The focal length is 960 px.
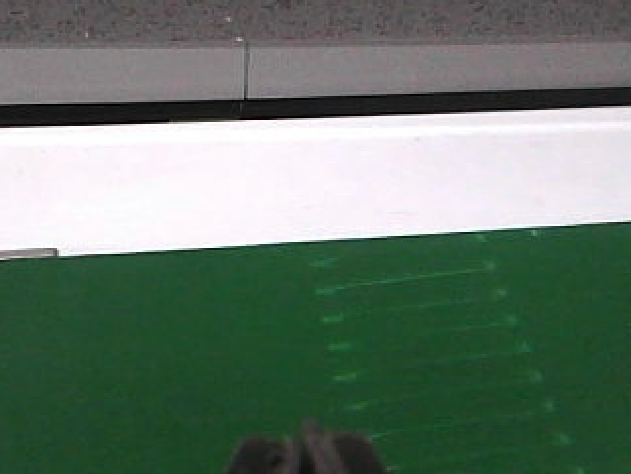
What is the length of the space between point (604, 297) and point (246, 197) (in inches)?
8.43

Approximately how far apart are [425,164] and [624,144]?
0.129 m

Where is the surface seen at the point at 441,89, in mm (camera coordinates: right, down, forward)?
(78, -92, 609)

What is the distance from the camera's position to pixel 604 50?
601 millimetres

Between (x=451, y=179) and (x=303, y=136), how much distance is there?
92 millimetres

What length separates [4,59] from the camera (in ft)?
1.787

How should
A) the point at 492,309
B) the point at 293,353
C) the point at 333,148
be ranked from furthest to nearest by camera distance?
the point at 333,148
the point at 492,309
the point at 293,353

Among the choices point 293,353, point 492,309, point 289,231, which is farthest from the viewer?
point 289,231

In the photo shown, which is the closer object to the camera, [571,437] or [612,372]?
[571,437]

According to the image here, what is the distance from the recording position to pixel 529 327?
15.35 inches

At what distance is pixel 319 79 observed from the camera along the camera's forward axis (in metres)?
0.588

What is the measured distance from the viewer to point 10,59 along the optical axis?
545mm

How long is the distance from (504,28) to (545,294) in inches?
8.75

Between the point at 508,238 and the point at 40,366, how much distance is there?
20.6cm

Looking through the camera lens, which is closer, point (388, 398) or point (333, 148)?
point (388, 398)

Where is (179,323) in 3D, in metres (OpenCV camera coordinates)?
(-0.054, 0.034, 0.378)

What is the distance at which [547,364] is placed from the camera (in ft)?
1.234

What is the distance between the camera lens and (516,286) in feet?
1.332

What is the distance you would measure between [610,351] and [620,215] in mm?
188

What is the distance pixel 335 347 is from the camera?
37.5 centimetres

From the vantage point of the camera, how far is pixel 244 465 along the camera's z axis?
0.102 metres

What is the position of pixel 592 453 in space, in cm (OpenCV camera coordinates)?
(10.0, 7.8, 34.8)

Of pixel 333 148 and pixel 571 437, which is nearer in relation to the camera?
pixel 571 437
